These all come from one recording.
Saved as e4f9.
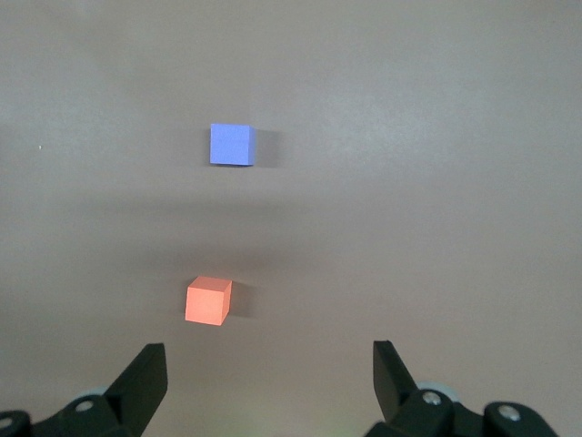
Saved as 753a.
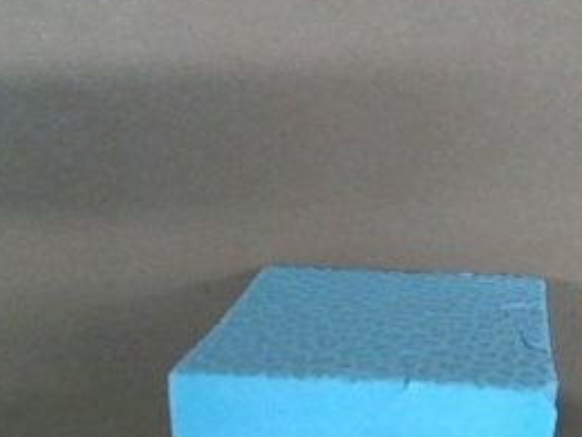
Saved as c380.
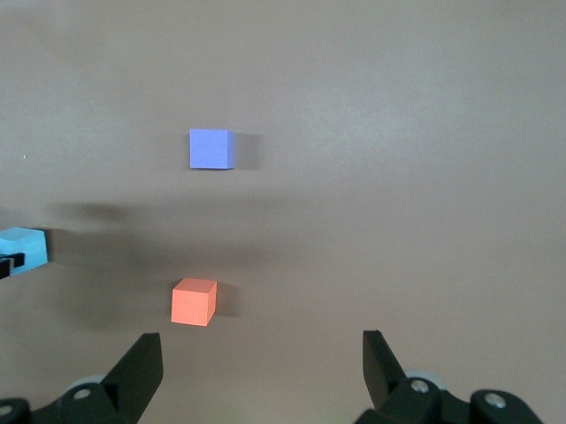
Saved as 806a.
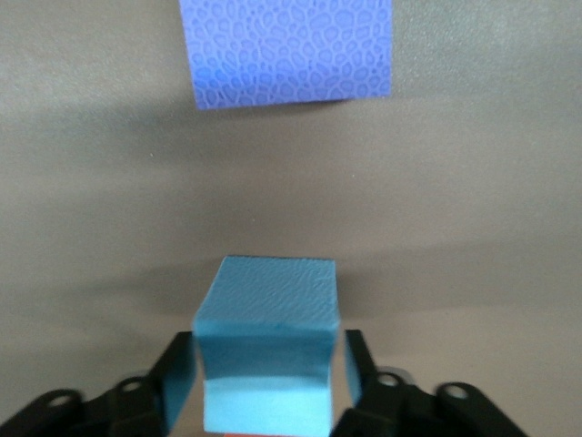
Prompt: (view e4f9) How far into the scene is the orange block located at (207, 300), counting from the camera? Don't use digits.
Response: fifty-eight centimetres

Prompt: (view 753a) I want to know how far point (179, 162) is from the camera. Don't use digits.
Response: nineteen centimetres

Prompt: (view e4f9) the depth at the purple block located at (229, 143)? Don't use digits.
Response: fifty-three centimetres

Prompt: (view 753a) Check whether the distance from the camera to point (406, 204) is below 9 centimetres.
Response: no

